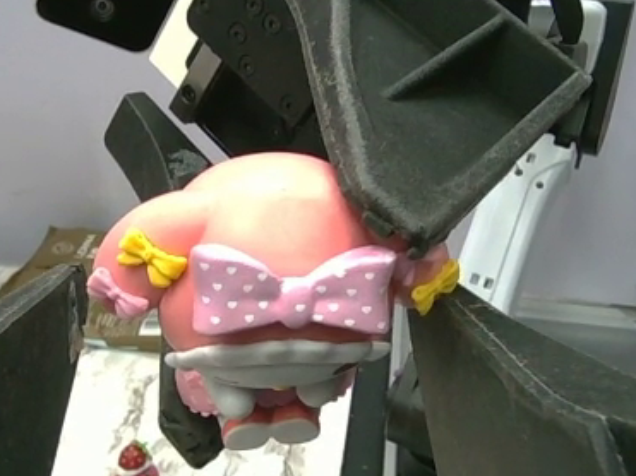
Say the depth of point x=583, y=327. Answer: 0.782 m.
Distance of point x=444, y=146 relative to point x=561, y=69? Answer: 0.048 m.
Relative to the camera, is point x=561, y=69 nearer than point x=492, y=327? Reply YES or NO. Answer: NO.
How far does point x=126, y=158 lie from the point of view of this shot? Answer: 0.206 m.
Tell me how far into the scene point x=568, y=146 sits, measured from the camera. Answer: 0.512 m.
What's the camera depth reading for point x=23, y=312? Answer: 0.113 m.
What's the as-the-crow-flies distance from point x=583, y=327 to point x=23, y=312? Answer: 0.760 m.
